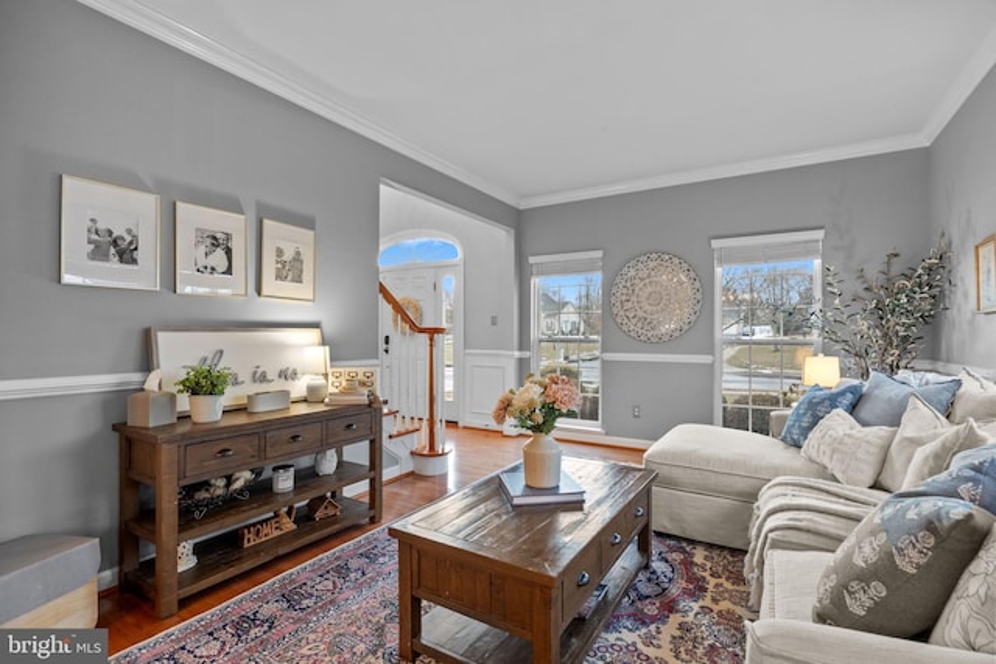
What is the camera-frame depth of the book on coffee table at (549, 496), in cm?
203.3
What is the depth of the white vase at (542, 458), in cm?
209.6
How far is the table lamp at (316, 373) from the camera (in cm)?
307.4
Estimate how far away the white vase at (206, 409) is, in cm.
230.5
